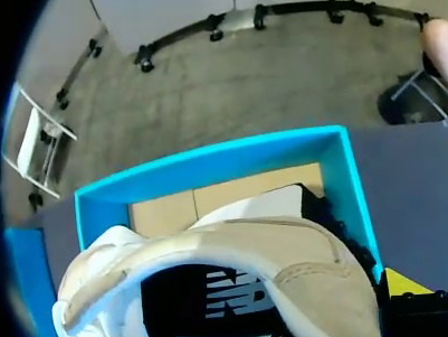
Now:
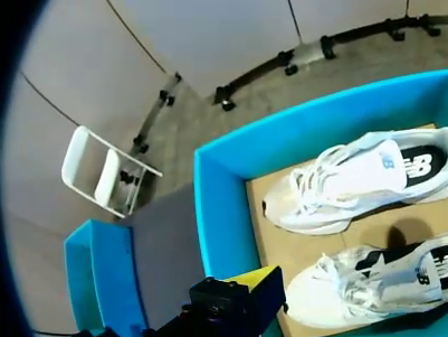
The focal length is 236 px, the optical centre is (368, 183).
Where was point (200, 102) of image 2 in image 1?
[123, 58]
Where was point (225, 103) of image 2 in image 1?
[144, 64]
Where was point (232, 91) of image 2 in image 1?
[155, 49]
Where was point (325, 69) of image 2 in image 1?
[251, 41]
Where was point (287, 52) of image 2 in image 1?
[218, 15]
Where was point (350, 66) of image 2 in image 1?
[277, 41]
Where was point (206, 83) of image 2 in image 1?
[131, 40]
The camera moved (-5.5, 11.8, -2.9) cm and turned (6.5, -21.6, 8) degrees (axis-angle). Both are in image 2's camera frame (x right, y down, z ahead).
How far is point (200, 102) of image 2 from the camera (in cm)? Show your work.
Match in image 1: (123, 58)
Lens distortion: too large to triangulate
Estimated depth ≈ 142.2 cm
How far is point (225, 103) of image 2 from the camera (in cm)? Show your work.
Match in image 1: (144, 64)
Lens distortion: too large to triangulate
Estimated depth ≈ 131.3 cm
